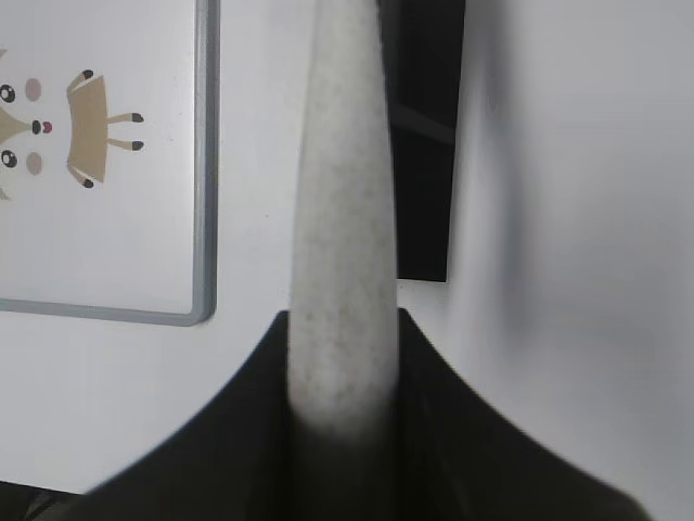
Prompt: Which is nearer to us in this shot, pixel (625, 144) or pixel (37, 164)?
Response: Pixel (625, 144).

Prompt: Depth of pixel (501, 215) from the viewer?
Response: Roughly 28.7 cm.

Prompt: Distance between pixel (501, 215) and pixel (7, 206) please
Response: Roughly 29.4 cm.

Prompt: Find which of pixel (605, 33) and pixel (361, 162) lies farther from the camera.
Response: Pixel (605, 33).

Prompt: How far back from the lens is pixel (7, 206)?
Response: Roughly 32.8 cm.

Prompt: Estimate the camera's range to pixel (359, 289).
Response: Roughly 8.3 cm.

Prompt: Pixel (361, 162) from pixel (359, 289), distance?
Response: Roughly 2.1 cm.

